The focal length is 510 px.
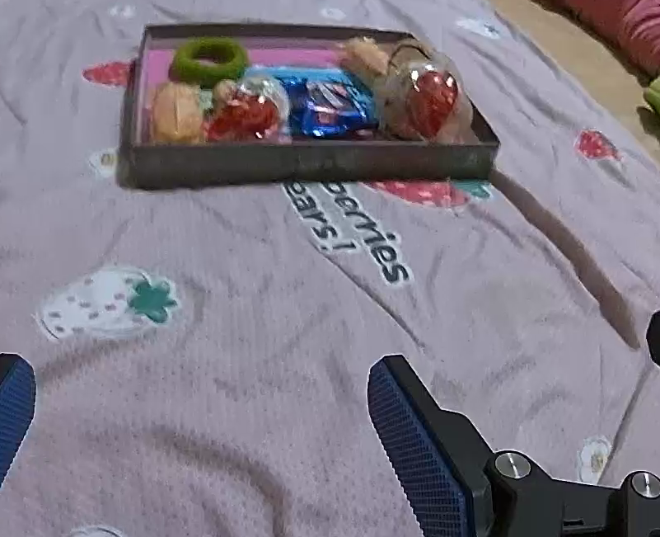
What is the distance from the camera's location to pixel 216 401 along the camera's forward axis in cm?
24.1

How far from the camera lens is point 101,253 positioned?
0.290 m

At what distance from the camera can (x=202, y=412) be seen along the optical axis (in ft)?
0.769

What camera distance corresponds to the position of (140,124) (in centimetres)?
37.7

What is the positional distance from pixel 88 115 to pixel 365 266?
0.271 meters

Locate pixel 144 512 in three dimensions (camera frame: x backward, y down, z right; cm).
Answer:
(-19.2, 10.8, -7.4)

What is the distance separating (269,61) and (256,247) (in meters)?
0.274

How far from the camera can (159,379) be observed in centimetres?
24.2

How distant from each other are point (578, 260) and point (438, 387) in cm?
17.1

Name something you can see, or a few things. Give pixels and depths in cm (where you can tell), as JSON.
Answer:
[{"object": "shallow dark tray", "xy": [306, 165], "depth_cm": 38.0}, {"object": "blue wrapped pack", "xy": [330, 110], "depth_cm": 41.0}, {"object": "lilac strawberry-print blanket", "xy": [215, 320], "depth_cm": 27.4}, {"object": "green ring", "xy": [211, 62]}]

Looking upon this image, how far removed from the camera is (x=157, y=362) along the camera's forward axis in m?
0.248

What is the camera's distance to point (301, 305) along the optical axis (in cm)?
29.3

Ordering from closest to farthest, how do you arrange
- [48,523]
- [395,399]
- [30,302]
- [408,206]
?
[395,399] → [48,523] → [30,302] → [408,206]

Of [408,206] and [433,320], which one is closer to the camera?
[433,320]

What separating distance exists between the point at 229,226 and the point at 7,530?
23.2 centimetres

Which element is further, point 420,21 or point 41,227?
point 420,21

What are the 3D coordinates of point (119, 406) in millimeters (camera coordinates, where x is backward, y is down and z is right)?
(-225, 69, -99)

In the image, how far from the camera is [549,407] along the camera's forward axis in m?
0.265
